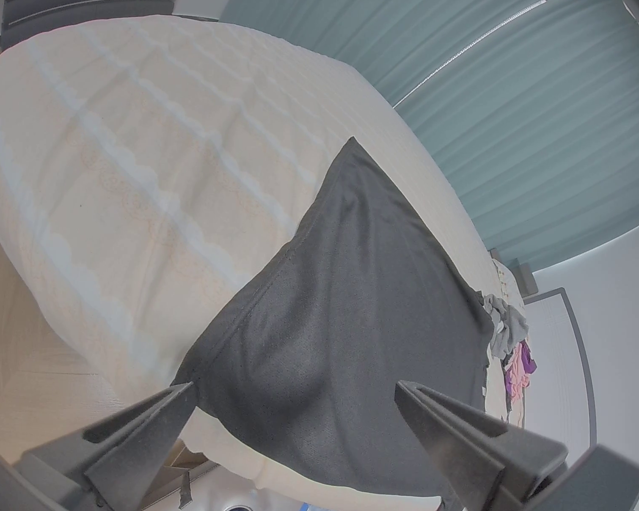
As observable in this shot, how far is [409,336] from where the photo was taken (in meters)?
0.25

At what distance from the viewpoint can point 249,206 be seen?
0.18 m

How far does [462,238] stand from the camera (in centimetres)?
75.8

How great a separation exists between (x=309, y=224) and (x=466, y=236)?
90.6 cm

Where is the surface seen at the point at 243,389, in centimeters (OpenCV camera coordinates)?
(-4.5, 8.1, 11.3)

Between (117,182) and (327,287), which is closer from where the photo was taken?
(117,182)

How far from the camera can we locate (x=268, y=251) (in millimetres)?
176

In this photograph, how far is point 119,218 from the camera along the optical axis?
10.8 centimetres

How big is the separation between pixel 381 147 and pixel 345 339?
490 mm

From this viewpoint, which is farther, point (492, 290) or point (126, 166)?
point (492, 290)

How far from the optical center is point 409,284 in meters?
0.30

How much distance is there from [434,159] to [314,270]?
5.437 feet

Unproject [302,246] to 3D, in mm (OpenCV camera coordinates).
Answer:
(-15, -8, 188)

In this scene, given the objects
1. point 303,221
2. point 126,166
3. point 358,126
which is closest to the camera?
point 126,166

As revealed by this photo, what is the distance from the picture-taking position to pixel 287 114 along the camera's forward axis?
0.29 meters

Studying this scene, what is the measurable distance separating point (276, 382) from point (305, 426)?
4.1cm

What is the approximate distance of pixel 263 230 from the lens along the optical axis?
0.596 ft

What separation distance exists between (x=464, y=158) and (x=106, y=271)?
1.82 m

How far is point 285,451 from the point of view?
0.365ft

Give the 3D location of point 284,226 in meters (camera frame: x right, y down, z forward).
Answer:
(-0.032, -0.026, 0.198)

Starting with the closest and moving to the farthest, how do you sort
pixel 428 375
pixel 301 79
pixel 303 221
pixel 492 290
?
1. pixel 303 221
2. pixel 428 375
3. pixel 301 79
4. pixel 492 290

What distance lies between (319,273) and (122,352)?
157 mm

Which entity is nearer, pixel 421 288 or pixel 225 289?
pixel 225 289
